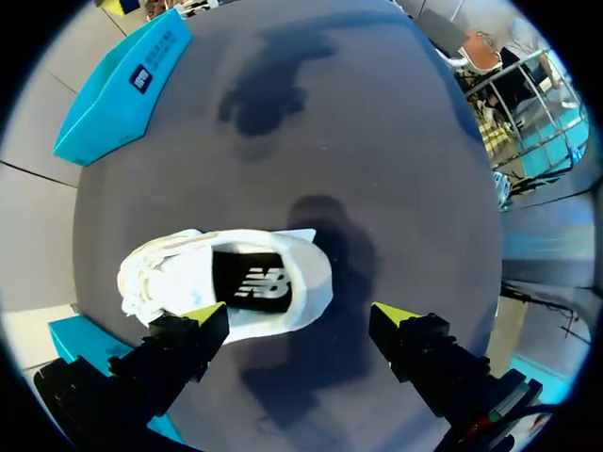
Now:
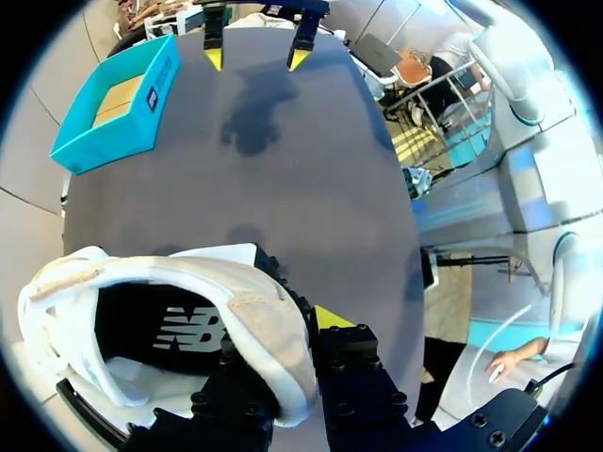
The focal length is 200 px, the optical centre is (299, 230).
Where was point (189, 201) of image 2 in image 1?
[169, 206]
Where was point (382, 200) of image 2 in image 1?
[464, 223]
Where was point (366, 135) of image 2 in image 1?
[443, 114]
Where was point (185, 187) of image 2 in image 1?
[166, 186]
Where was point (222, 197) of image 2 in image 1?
[207, 202]
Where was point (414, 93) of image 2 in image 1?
[486, 81]
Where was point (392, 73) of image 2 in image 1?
[460, 55]
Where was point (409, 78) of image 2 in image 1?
[479, 63]
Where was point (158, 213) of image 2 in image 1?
[139, 217]
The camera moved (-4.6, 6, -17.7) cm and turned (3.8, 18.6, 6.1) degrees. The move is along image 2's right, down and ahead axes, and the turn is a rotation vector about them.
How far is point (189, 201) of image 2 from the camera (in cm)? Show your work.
In image 1: (169, 206)
Lens distortion: too large to triangulate
Estimated depth ≈ 35.2 cm
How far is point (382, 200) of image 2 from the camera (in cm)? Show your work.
In image 1: (464, 223)
Lens distortion: too large to triangulate
Estimated depth ≈ 46.2 cm
